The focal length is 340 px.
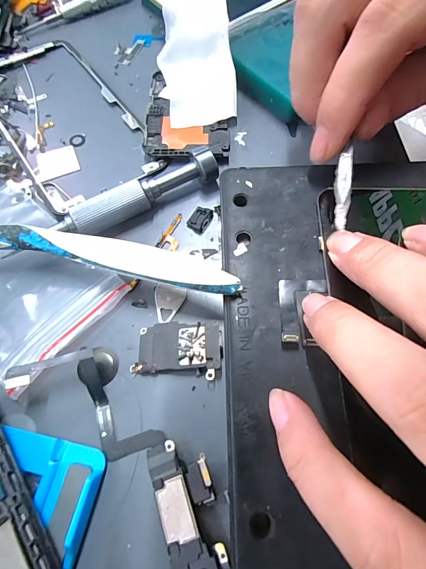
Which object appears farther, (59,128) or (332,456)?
(59,128)

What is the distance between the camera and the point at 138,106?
0.645 ft

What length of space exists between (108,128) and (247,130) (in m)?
0.081

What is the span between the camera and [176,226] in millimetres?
165

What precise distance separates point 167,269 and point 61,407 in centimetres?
6.7

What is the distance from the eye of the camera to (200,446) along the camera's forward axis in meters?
0.129

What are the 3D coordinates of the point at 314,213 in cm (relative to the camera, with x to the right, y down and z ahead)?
(4.5, -3.2, 14.7)

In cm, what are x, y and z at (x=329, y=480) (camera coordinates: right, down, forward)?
(3.0, 4.9, 8.7)

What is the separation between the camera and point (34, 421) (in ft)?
0.443

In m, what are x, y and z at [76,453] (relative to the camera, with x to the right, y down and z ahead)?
(-0.049, 0.060, 0.128)

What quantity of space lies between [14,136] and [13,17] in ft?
0.374

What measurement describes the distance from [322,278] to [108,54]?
20.7 cm

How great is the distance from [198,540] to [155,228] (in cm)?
12.4

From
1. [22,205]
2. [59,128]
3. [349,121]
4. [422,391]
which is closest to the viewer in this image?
[422,391]

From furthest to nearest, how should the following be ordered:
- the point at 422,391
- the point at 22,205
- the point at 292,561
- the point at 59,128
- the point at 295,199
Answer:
1. the point at 59,128
2. the point at 22,205
3. the point at 295,199
4. the point at 292,561
5. the point at 422,391

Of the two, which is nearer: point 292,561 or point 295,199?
point 292,561

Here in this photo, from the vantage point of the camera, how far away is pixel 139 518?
12.1 centimetres

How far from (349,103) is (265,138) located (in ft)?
0.227

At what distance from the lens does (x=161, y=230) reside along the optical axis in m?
0.165

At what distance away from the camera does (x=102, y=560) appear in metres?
0.117

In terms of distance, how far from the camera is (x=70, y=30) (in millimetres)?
228

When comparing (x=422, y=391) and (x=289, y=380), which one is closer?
(x=422, y=391)

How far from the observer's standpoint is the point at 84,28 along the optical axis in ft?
0.754
